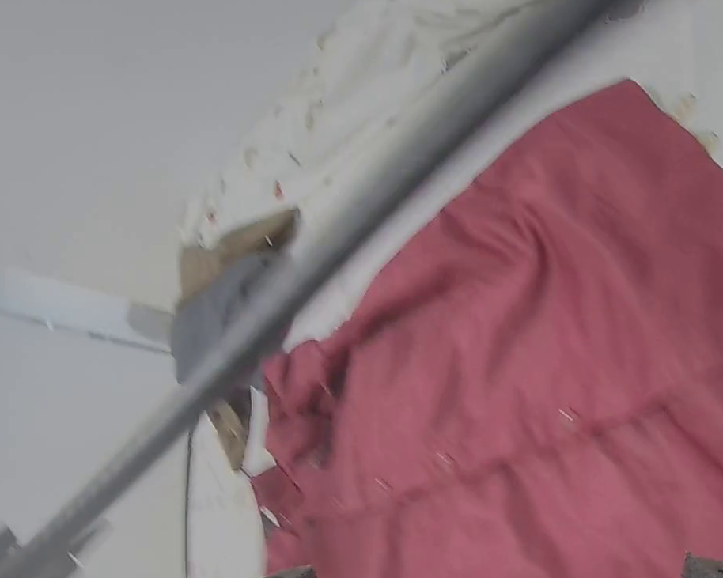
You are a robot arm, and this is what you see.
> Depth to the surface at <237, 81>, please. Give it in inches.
Roughly 46.1 inches
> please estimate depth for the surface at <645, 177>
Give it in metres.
Roughly 0.212 metres
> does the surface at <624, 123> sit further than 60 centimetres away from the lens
No
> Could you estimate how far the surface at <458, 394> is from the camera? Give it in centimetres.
Roughly 29.7 centimetres
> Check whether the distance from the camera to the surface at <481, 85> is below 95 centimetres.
Yes
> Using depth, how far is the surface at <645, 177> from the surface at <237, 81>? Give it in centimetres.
Roughly 121.0 centimetres
